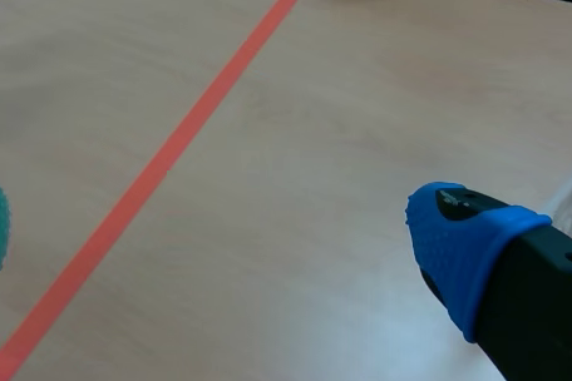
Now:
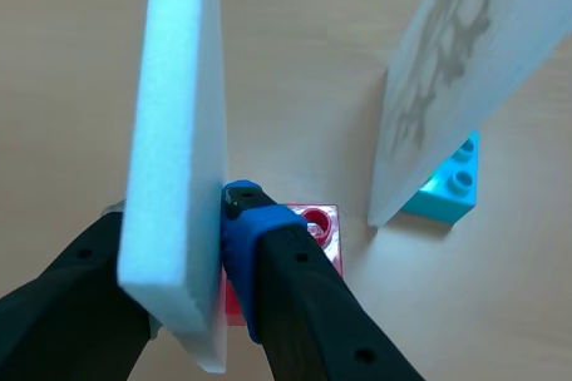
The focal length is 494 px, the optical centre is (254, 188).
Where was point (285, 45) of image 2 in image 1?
hidden
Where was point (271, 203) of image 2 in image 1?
on the gripper
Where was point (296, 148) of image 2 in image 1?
hidden
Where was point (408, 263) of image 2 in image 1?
hidden
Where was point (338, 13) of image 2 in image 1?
[503, 180]
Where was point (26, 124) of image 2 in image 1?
[307, 219]
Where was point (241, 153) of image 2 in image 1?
hidden
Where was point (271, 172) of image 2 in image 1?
hidden
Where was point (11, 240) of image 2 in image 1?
[297, 283]
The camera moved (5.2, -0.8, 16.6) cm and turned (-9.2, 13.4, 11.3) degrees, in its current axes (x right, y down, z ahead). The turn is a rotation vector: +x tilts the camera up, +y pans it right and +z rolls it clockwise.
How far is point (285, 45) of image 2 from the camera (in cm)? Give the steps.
Match in image 1: hidden, so can't triangulate
Depth by eye ≈ 25.9 cm
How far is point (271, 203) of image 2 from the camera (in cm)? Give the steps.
Match in image 1: it moves with the camera, so can't triangulate
Depth by eye ≈ 11.5 cm
